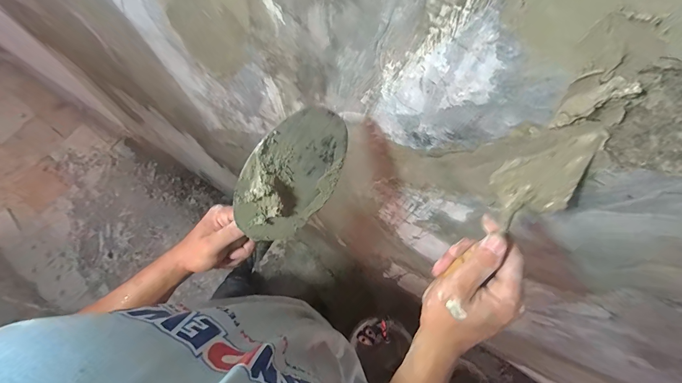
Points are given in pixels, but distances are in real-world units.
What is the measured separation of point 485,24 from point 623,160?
0.501 ft

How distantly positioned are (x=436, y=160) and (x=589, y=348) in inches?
23.00

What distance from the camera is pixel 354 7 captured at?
0.259m

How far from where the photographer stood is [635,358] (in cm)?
57.4

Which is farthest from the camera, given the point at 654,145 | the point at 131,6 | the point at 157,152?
the point at 157,152

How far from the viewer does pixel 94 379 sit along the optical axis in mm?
207

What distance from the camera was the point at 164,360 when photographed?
0.246 meters

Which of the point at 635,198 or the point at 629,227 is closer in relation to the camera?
the point at 635,198

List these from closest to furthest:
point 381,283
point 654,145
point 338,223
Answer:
point 654,145
point 338,223
point 381,283

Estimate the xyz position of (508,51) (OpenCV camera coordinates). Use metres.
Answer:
(0.114, -0.095, 0.223)

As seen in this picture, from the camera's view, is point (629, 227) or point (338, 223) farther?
point (338, 223)

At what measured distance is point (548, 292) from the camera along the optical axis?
22.54 inches

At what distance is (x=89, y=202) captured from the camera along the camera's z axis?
6.646ft

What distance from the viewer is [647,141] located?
23.0 cm

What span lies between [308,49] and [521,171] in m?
0.243

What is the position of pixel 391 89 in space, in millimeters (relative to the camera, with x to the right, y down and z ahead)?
(51, -103, 334)

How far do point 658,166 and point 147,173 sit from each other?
2.369 meters

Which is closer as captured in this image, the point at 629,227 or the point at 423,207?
the point at 629,227

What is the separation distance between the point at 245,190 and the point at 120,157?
2272 mm

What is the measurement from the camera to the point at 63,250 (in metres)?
1.927

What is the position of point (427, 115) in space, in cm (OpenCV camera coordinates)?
(8.9, -7.8, 33.8)

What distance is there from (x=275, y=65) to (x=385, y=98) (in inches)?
6.40

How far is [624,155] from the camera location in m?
0.248
